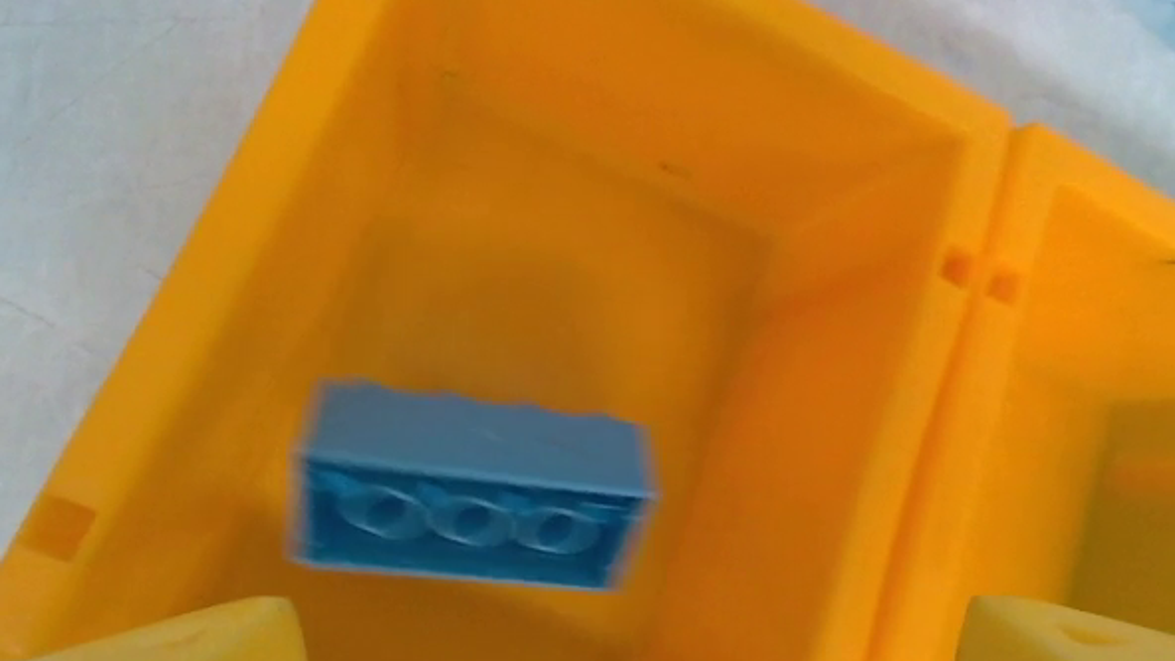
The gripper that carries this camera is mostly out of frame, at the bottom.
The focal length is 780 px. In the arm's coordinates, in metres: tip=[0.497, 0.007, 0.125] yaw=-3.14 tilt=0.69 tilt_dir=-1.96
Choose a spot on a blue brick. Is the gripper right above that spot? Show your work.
Blue brick: pixel (433, 485)
Going straight down, the gripper lands at: (529, 575)
Error right in the picture ≈ -0.020 m
Error up in the picture ≈ 0.018 m
Picture right, in the arm's axes = (cos(yaw), sin(yaw)) = (cos(-3.14), sin(-3.14)) = (-1.000, -0.002)
Picture up, in the arm's axes = (-sin(yaw), cos(yaw)) = (0.002, -1.000)
Move = error right · picture right + error up · picture up = -0.020 · (-1.000, -0.002) + 0.018 · (0.002, -1.000) = (0.020, -0.018) m
Goal = tip + move = (0.497, 0.007) + (0.020, -0.018) = (0.517, -0.011) m
Length of the move = √(0.020² + (-0.018)²) = 0.027 m
Lined up (within 0.02 m)? 0.027 ≥ 0.02, so no
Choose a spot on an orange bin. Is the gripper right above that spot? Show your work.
Orange bin: pixel (558, 163)
Going straight down, the gripper lands at: (529, 575)
Error right in the picture ≈ 0.010 m
Error up in the picture ≈ 0.098 m
Picture right, in the arm's axes = (cos(yaw), sin(yaw)) = (cos(-3.14), sin(-3.14)) = (-1.000, -0.002)
Picture up, in the arm's axes = (-sin(yaw), cos(yaw)) = (0.002, -1.000)
Move = error right · picture right + error up · picture up = 0.010 · (-1.000, -0.002) + 0.098 · (0.002, -1.000) = (-0.010, -0.098) m
Goal = tip + move = (0.497, 0.007) + (-0.010, -0.098) = (0.487, -0.091) m
Length of the move = √((-0.010)² + (-0.098)²) = 0.099 m
Lined up (within 0.02 m)? 0.099 ≥ 0.02, so no
